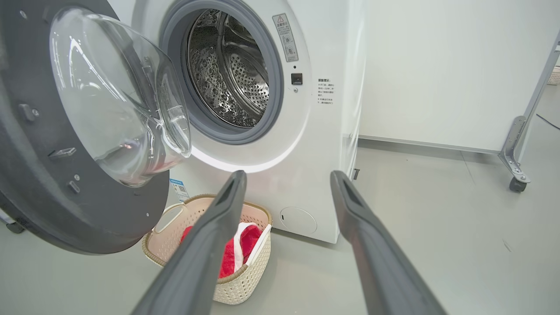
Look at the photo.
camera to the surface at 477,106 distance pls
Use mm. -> Approximately 734 mm.
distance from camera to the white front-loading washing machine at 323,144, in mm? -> Its depth is about 425 mm.
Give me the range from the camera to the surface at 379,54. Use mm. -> 794 mm.
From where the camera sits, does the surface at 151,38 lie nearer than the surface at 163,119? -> No.
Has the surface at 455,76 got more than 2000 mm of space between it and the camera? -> No.
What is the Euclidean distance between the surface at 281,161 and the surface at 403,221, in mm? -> Looks like 414 mm.
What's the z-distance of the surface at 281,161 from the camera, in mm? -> 490 mm or so.
